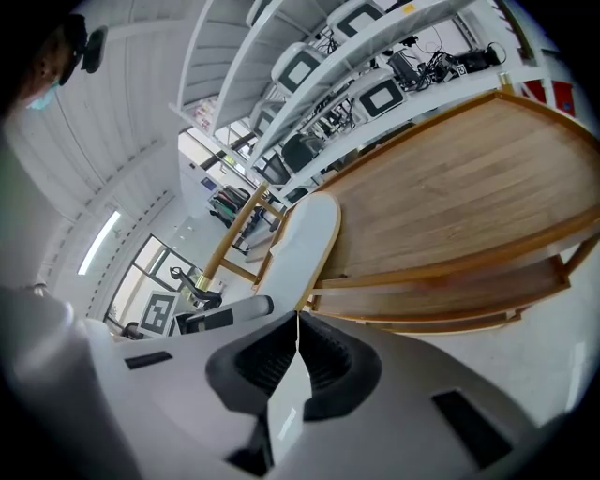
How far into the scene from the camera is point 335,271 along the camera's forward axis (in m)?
0.182

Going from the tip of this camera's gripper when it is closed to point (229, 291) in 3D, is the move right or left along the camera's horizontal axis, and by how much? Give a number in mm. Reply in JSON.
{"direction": "left", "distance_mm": 1630}

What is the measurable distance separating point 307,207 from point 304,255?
0.355 ft

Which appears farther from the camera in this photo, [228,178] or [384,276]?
[228,178]

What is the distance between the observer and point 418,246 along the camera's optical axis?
0.113 metres

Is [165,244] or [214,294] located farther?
[165,244]

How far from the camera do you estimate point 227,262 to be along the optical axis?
33.3 cm

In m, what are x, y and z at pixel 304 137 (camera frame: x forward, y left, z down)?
(0.993, -0.046, -0.862)

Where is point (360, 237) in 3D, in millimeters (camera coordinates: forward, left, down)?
(182, -83, -8)

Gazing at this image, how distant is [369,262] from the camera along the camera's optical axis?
0.149 m

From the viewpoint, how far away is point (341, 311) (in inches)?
14.61

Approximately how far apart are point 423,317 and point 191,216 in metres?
4.290

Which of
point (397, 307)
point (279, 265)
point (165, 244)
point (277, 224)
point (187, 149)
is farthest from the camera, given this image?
point (187, 149)

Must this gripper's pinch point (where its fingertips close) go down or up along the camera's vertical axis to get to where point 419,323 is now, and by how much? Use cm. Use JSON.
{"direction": "down", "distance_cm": 10.7}

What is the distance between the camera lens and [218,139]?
91.0 centimetres

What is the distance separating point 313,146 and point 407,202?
115.0 cm

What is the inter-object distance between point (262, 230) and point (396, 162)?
3122mm

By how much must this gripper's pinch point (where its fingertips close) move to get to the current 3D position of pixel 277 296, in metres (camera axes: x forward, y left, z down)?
(0.065, 0.020, 0.013)

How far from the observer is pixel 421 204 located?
5.15 inches

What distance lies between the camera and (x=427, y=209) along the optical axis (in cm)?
12.2

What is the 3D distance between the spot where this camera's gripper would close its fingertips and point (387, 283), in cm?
8.8

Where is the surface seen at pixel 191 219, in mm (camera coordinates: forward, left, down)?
(3083, 2699, -608)

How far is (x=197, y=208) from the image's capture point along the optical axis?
3387mm

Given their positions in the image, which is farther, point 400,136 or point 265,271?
point 265,271

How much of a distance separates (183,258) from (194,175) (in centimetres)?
244.9

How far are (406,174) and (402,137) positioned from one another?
0.121 metres

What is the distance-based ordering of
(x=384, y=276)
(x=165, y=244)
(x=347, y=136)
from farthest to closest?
(x=165, y=244), (x=347, y=136), (x=384, y=276)
